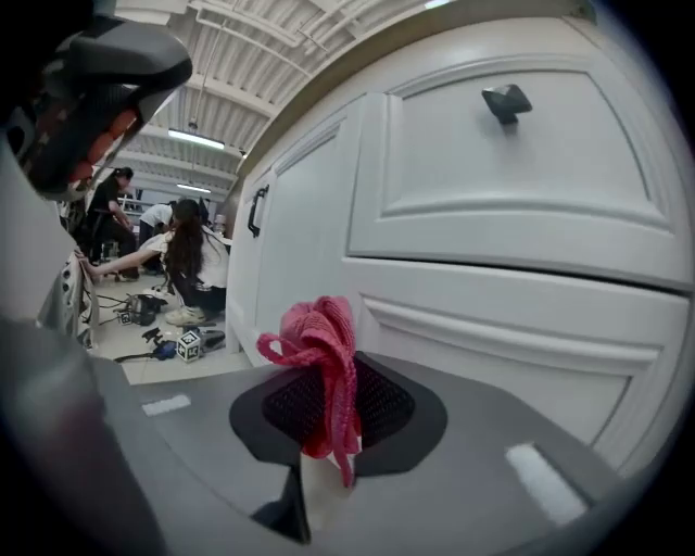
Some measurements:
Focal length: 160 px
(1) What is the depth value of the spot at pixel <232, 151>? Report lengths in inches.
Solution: Around 118.6 inches.
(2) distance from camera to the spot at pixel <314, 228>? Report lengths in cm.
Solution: Around 21.0 centimeters.
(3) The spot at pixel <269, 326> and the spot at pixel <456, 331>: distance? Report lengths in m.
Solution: I'd say 0.308 meters.
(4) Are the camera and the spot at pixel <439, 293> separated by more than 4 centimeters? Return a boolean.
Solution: True
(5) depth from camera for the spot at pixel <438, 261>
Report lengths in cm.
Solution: It's roughly 10.5 centimeters from the lens.
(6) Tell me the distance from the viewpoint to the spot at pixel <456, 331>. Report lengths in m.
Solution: That's 0.092 meters.
